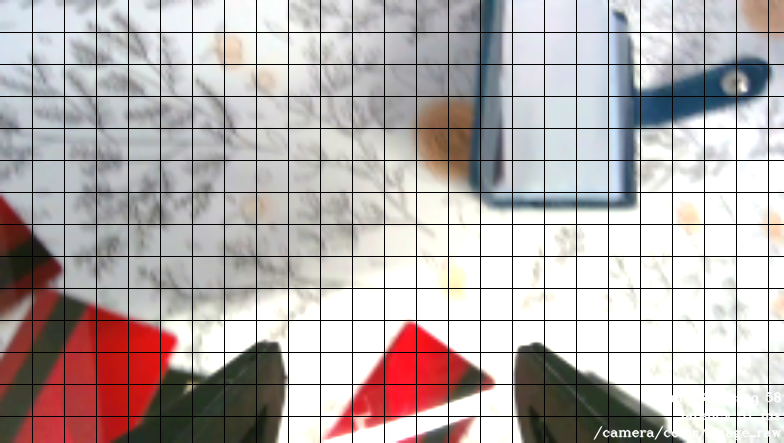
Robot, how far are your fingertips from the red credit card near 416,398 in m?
0.094
